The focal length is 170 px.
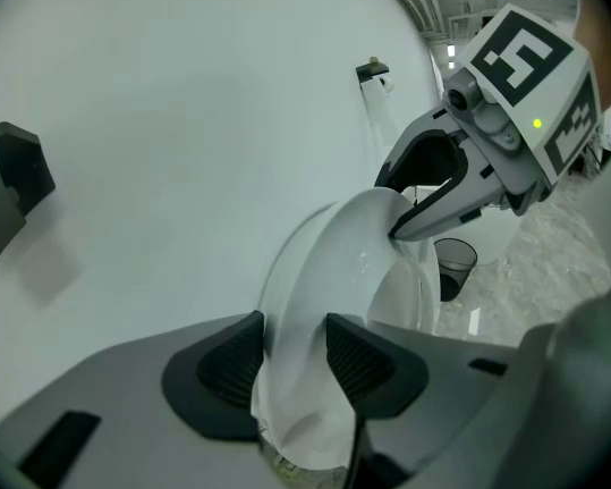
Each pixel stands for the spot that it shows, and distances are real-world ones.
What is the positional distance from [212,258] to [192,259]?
0.135 ft

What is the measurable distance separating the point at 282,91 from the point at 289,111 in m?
0.055

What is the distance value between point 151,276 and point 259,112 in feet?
1.296

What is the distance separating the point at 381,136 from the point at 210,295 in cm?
86.8

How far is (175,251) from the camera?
25.9 centimetres

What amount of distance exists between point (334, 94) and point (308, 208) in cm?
40.1

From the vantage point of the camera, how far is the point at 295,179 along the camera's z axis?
422 mm

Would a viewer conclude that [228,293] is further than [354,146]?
No

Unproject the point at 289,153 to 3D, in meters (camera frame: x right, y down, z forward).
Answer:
(-0.038, -0.227, 0.389)

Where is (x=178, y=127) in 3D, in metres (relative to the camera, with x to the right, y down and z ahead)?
(-0.217, -0.201, 0.209)

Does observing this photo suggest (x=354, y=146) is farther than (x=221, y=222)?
Yes

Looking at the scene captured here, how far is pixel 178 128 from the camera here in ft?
0.689

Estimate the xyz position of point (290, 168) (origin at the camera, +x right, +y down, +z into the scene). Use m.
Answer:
(-0.036, -0.192, 0.402)

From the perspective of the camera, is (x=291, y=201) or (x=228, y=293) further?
(x=291, y=201)

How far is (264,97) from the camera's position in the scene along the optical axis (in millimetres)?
298

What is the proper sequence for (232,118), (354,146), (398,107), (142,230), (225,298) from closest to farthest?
(142,230), (232,118), (225,298), (354,146), (398,107)

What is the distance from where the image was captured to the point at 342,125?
502mm

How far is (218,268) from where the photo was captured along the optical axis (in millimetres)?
329

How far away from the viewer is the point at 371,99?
54.9 cm

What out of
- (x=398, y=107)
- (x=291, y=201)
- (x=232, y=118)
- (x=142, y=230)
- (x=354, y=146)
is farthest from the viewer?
(x=398, y=107)

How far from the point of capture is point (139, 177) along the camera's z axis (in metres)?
0.189

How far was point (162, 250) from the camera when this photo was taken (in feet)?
0.794

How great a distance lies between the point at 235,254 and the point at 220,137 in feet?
0.797
